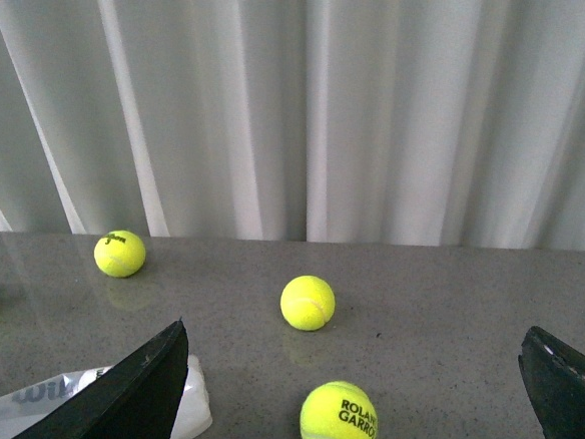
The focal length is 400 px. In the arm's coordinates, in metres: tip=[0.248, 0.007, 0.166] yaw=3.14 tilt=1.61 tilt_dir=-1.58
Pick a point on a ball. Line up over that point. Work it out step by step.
Ball: pixel (307, 296)
Spot straight below the gripper: below the picture
Error right in the picture: about -0.023 m
Error up in the picture: about 0.310 m
Picture right, in the arm's axes = (cos(yaw), sin(yaw)) = (cos(3.14), sin(3.14)) = (-1.000, 0.002)
Picture up, in the arm's axes = (-sin(yaw), cos(yaw)) = (-0.002, -1.000)
Move = error right * picture right + error up * picture up = -0.023 * (-1.000, 0.002) + 0.310 * (-0.002, -1.000) = (0.022, -0.310) m
Goal = tip + move = (0.248, 0.007) + (0.022, -0.310) = (0.270, -0.303) m
Distance to move = sqrt(0.022^2 + (-0.310)^2) = 0.311 m
Lined up before the move (within 0.02 m)? 0.311 >= 0.02, so no
